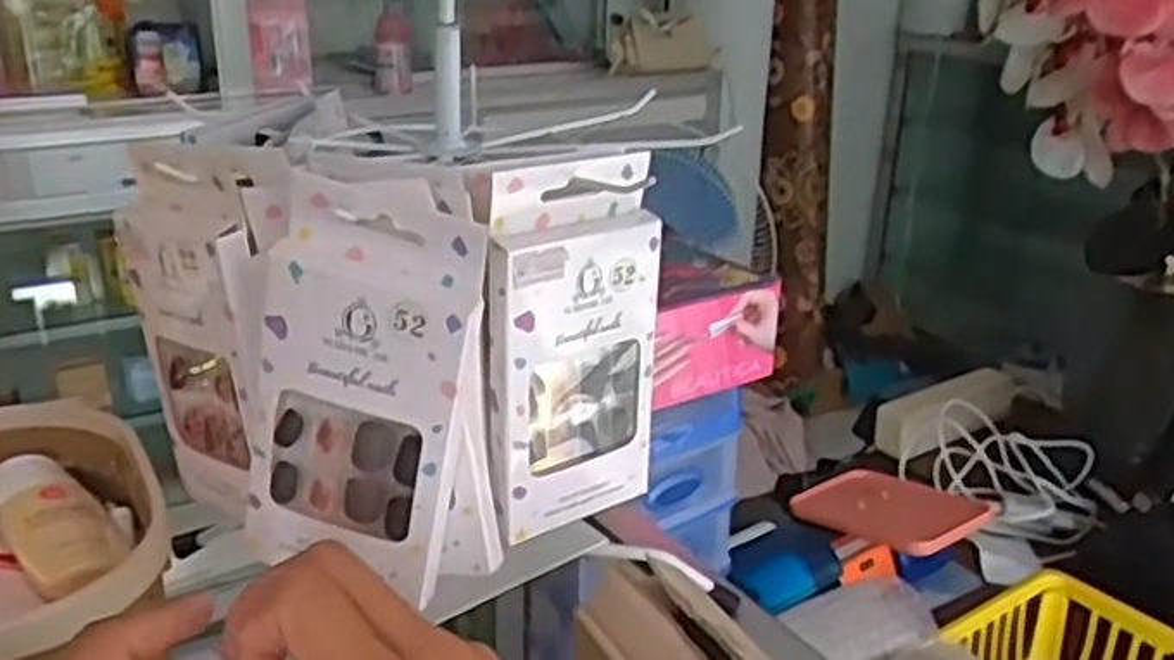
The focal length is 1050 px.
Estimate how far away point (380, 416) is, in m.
0.339
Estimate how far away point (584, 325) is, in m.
0.384
